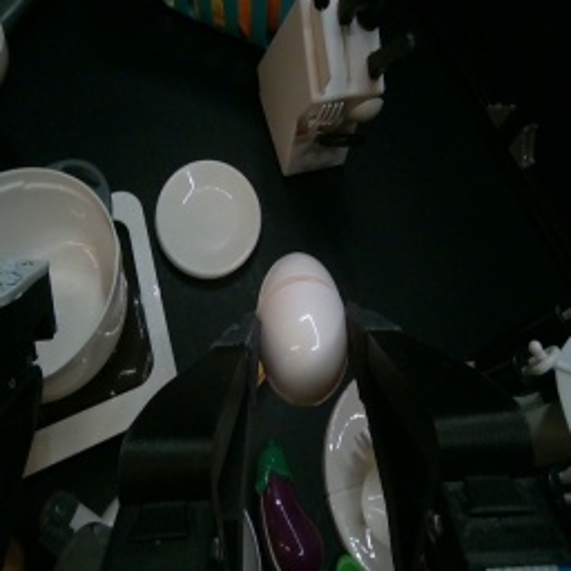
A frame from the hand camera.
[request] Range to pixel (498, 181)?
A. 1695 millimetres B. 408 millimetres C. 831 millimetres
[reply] B. 408 millimetres
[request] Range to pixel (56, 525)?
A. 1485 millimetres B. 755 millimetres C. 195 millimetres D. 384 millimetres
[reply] C. 195 millimetres
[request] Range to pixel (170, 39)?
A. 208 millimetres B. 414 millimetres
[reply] B. 414 millimetres
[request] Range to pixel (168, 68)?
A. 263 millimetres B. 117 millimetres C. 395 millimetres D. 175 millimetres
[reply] C. 395 millimetres
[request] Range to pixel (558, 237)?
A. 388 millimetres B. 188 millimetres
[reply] A. 388 millimetres
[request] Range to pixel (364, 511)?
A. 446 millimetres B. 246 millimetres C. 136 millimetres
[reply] B. 246 millimetres
